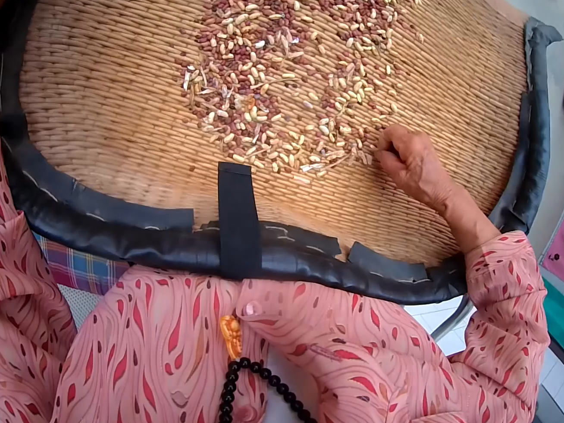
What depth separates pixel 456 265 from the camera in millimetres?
295

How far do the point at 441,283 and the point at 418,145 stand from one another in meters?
0.17

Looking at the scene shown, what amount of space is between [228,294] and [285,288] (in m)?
0.04

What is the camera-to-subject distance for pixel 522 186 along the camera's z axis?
0.868 ft

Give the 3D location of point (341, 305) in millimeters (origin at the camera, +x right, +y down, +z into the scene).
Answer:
(44, 71, 189)

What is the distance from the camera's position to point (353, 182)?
0.36 meters

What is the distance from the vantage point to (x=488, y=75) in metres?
0.29

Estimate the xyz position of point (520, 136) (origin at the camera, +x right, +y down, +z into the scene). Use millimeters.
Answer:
(363, -116, 272)

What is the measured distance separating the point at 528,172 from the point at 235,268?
409 millimetres

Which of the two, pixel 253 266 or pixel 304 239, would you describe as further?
pixel 304 239

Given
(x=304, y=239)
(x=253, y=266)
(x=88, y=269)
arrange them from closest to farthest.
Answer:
1. (x=253, y=266)
2. (x=304, y=239)
3. (x=88, y=269)

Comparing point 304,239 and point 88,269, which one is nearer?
point 304,239

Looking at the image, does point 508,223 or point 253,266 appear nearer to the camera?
point 253,266

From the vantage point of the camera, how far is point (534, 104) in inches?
9.56

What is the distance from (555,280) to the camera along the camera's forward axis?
130.1cm

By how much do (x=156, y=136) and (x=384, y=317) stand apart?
0.29m

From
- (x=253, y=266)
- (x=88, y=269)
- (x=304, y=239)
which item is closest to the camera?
(x=253, y=266)

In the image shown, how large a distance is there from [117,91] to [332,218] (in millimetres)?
312

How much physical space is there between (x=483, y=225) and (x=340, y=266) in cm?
17.6

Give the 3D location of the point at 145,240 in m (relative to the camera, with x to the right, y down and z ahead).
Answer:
(-0.100, 0.021, 0.175)

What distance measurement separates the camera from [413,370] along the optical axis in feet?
0.44

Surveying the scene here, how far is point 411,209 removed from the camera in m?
0.36

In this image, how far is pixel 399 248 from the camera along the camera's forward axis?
34.7 cm
